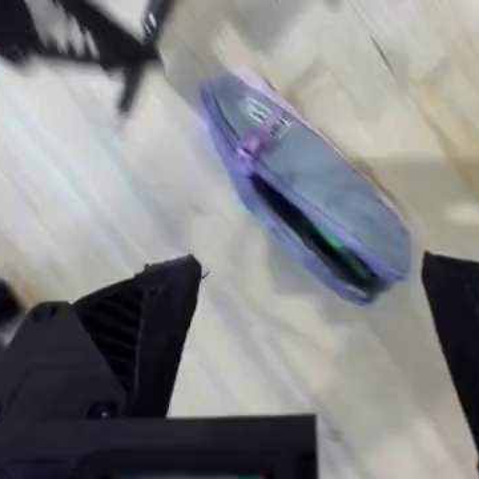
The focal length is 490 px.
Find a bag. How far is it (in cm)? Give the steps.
Location: (302, 200)
Endpoints: (198, 85), (394, 281)
Size in pixels = √((394 − 198)² + (281 − 85)²) = 277 px
Actual size ≈ 20.8 cm
Distance from the camera = focal length × actual size / size in pixels = 490 × 20.8 / 277 = 36.8 cm
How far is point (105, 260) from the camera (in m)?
0.461
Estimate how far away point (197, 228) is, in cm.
45.0
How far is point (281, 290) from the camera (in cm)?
45.4
